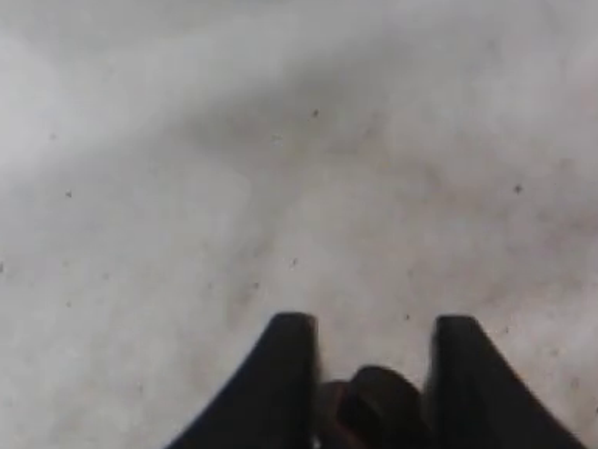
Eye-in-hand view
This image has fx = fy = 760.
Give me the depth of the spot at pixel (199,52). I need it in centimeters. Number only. 15.5
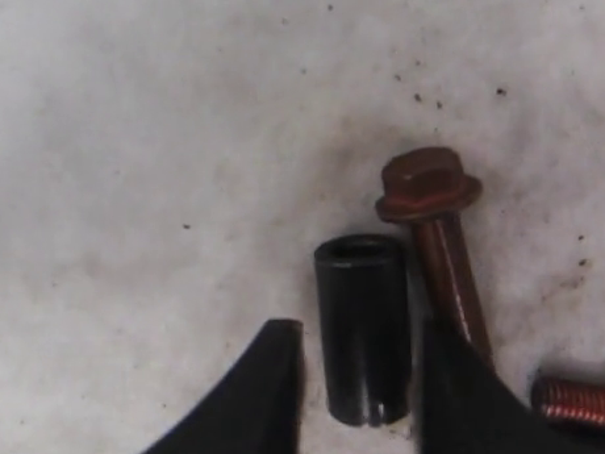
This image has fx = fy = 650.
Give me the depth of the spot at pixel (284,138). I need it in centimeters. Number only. 12.7
